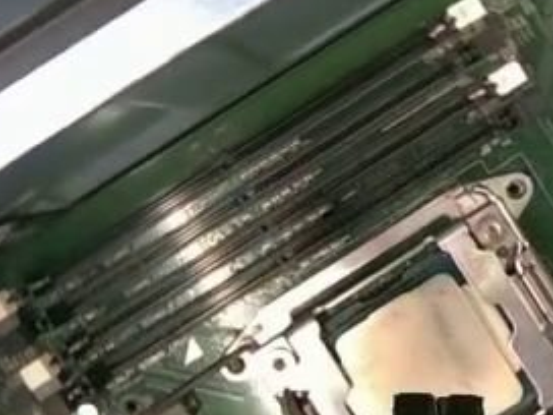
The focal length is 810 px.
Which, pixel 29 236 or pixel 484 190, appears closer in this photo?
pixel 484 190

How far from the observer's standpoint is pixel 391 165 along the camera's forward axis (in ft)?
0.741

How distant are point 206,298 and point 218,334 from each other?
0.037ft

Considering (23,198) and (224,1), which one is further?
(23,198)

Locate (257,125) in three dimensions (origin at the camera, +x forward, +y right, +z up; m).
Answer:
(0.230, -0.005, 0.023)

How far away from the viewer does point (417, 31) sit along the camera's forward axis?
0.719ft

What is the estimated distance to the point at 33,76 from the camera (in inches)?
3.28

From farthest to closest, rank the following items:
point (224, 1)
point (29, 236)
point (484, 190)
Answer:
point (29, 236)
point (484, 190)
point (224, 1)

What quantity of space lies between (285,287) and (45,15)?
0.525ft

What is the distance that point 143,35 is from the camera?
0.268ft

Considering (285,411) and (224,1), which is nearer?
(224,1)

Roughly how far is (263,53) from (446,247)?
0.075m

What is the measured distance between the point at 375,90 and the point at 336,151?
0.020 meters

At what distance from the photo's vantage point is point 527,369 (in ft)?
0.731

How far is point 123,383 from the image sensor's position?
9.62 inches

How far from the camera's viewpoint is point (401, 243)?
0.228m

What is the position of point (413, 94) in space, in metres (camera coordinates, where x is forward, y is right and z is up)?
(0.221, 0.038, 0.031)

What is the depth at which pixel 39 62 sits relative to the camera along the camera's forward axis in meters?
0.083

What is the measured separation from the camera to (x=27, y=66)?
0.273 feet

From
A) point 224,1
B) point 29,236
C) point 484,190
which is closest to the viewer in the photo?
point 224,1

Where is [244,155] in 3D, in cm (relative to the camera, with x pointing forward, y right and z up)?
(22.9, -0.8, 1.5)

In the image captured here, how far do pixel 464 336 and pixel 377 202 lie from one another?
4.4 cm

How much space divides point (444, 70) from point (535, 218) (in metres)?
0.050
